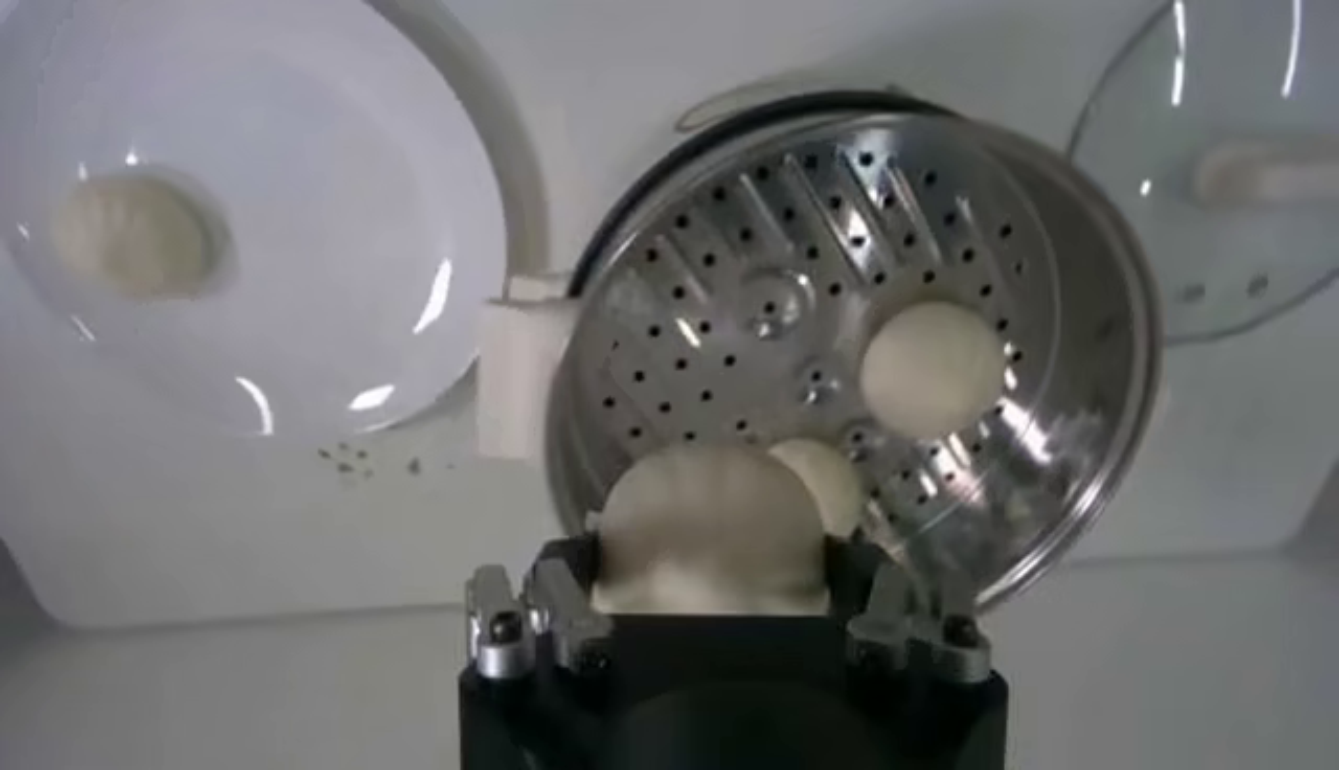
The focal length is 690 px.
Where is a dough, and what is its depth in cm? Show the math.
Pixel: (128, 233)
Edge pixels: (130, 174), (130, 296)
Size in the image = 296 − 174 = 122 px
Real size ≈ 7.8 cm
Depth = focal length × real size ÷ size in the image = 690 × 7.8 ÷ 122 = 44.1 cm
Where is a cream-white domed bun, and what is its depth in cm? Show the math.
Pixel: (932, 367)
Edge pixels: (866, 403), (997, 337)
Size in the image = √((997 − 866)² + (403 − 337)²) = 147 px
Real size ≈ 7.5 cm
Depth = focal length × real size ÷ size in the image = 690 × 7.5 ÷ 147 = 35.2 cm
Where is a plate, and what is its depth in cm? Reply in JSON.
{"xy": [254, 99], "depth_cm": 42.6}
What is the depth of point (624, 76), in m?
0.45
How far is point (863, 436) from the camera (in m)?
0.42
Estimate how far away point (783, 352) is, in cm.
38.8
